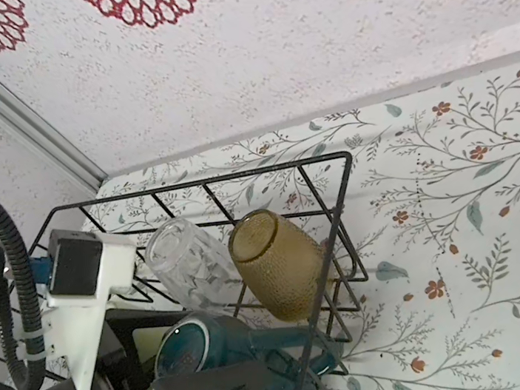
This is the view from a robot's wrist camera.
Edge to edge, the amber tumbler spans 0.088 m.
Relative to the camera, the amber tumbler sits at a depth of 0.395 m.
